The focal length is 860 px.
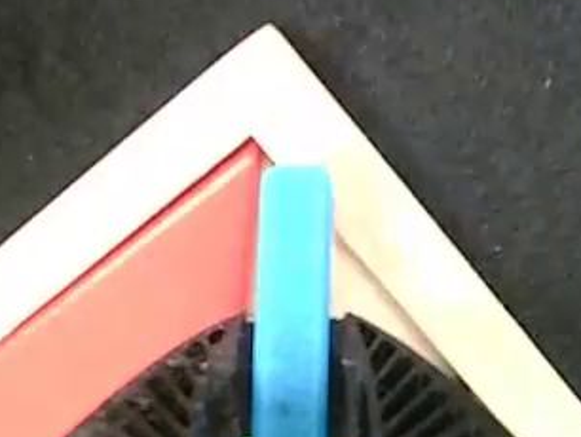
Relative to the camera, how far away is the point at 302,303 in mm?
119

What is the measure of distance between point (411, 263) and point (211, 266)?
31mm

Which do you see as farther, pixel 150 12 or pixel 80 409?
pixel 80 409

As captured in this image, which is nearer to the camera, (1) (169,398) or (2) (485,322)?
(1) (169,398)

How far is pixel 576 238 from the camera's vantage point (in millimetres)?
133

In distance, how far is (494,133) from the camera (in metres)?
0.128

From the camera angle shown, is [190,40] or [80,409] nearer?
[190,40]

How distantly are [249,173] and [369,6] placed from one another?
0.098 ft

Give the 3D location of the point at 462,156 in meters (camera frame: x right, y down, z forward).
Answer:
(0.026, -0.009, 0.129)

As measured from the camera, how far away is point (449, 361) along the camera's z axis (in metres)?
0.142

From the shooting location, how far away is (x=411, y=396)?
0.114 m

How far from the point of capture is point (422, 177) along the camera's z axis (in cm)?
13.1

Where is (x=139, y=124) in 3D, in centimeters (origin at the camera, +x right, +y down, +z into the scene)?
(-2.2, -1.4, 12.9)

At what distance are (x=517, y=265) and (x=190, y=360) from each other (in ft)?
0.176

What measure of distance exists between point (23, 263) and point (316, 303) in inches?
1.90

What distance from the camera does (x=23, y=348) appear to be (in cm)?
14.1

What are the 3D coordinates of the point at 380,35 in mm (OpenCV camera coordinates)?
(13, -26, 124)

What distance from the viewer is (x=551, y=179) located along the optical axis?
130 mm

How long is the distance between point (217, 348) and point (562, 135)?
60 millimetres

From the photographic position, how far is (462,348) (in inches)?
5.49

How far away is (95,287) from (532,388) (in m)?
0.073
